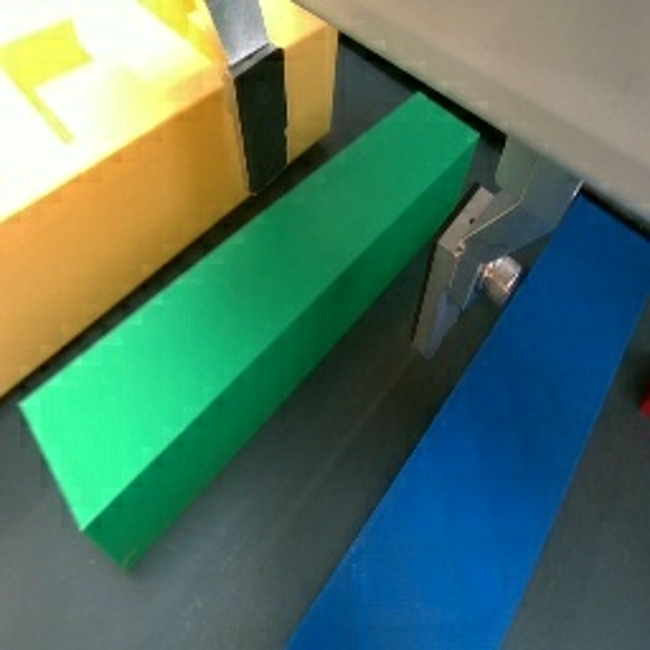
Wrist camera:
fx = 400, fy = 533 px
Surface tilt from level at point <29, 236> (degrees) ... 89
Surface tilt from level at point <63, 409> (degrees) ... 1
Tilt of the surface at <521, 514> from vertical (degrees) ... 90
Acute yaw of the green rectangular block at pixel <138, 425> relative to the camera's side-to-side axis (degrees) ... 46
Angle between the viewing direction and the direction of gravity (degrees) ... 37
